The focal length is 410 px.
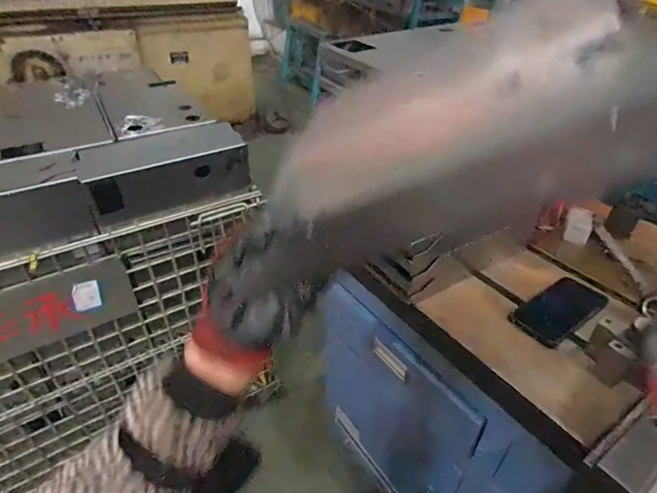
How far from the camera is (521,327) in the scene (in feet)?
2.130

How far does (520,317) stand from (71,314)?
0.818m

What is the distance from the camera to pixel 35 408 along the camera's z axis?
0.851m

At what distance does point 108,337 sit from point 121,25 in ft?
7.256

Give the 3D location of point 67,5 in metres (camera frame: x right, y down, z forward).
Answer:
(-1.312, -1.207, 2.042)

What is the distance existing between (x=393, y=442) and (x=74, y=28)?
2.492m

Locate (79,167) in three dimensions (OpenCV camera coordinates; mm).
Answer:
(-432, -136, 705)

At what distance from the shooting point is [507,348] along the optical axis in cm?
62.3

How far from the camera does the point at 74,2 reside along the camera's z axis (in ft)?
6.813

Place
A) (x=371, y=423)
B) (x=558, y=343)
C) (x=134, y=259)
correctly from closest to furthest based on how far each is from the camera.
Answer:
(x=558, y=343), (x=134, y=259), (x=371, y=423)

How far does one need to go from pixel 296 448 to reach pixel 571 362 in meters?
0.861

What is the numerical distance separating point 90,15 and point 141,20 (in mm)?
275

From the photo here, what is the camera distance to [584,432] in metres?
0.516

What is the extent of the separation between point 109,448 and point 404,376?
20.85 inches

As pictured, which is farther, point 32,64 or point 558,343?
point 32,64

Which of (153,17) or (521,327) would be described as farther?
(153,17)

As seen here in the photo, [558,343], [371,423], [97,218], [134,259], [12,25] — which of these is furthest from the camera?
[12,25]

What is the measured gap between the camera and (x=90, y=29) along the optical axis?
222.3cm

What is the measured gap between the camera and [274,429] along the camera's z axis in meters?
1.241

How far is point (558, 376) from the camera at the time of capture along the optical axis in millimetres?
583

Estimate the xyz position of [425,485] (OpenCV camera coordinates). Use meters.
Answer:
(0.206, 0.505, 0.873)

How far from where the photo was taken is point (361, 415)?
1068 mm

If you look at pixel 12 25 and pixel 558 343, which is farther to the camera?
pixel 12 25
